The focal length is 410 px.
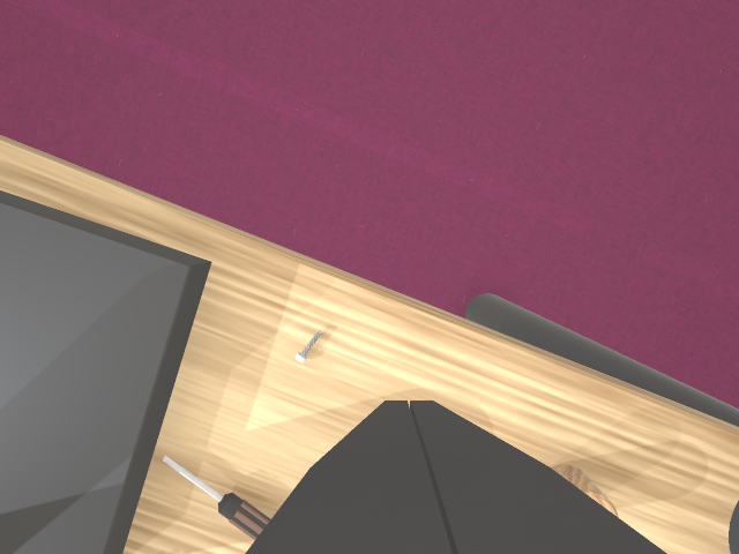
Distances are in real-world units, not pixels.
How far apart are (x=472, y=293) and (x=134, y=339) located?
29.43 inches

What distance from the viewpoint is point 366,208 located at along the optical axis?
2.784 ft

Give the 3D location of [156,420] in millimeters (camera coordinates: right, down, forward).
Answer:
(-111, 75, 215)

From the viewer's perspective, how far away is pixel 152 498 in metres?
0.230

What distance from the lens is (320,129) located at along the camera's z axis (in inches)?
32.80

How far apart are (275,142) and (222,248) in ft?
2.230

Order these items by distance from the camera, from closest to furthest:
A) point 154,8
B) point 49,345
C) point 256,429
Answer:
point 49,345 → point 256,429 → point 154,8

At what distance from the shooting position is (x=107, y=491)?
0.202m

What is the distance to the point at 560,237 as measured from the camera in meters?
0.855

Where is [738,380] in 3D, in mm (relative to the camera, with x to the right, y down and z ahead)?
(790, 221, 885)

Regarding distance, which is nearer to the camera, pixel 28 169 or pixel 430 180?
pixel 28 169

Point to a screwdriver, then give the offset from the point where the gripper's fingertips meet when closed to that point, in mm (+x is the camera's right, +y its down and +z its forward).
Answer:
(229, 504), offset (-84, 84, 119)

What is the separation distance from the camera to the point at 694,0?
2.654 ft

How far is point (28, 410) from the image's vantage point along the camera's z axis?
198 millimetres

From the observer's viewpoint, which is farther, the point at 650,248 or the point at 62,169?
the point at 650,248

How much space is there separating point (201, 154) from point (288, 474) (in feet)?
2.513

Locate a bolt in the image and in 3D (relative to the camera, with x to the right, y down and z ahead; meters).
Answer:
(307, 347), at (-0.033, 0.037, 0.218)

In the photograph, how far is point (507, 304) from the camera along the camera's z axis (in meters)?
0.730

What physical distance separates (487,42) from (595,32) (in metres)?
0.212
